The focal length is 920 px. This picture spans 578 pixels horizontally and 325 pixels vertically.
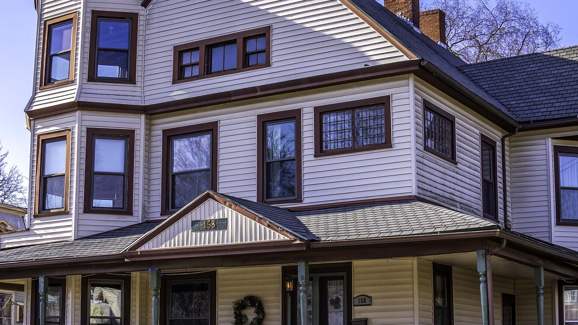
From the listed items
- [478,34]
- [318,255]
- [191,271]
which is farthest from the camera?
[478,34]

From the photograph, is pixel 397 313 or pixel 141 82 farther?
pixel 141 82

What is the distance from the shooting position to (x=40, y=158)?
20.7 m

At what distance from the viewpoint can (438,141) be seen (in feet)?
59.2

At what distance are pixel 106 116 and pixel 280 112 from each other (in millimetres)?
4087

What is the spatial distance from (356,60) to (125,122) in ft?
18.2

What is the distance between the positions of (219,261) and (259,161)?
306cm

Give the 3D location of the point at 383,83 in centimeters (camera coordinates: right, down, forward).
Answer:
(180, -151, 1745)

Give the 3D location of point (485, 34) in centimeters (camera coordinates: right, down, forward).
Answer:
(894, -581, 4144)

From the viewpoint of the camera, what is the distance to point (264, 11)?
19246mm

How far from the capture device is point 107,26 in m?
20.9

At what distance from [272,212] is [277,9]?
15.6 feet

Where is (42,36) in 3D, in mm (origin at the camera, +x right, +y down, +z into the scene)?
(-5603, -2869, 21418)

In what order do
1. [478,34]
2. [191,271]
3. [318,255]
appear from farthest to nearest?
[478,34] > [191,271] > [318,255]

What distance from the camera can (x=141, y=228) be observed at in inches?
760

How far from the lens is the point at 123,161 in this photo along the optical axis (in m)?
20.2

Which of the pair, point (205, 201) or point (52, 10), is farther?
point (52, 10)

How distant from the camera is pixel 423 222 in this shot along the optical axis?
1487 cm

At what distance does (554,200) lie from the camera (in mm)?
20282

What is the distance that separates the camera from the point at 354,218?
53.3ft

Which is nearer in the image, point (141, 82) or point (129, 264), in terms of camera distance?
point (129, 264)

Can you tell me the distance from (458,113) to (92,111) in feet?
25.8

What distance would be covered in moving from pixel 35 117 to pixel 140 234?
4370 millimetres
